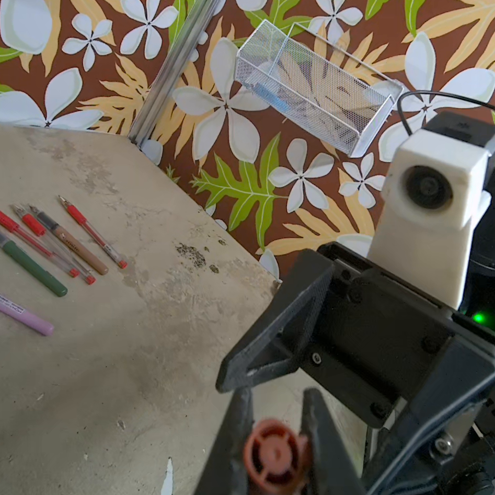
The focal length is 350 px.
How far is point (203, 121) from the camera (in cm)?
82.1
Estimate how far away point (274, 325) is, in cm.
15.4
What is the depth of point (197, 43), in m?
0.80
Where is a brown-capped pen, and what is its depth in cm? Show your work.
Pixel: (45, 219)
Edges: (29, 206), (106, 273)
Size in the image = √((106 - 29)² + (273 - 206)²) = 102 px
True size ≈ 12.4 cm
Distance from the camera = focal length × true size / size in the image = 350 × 12.4 / 102 = 42.5 cm
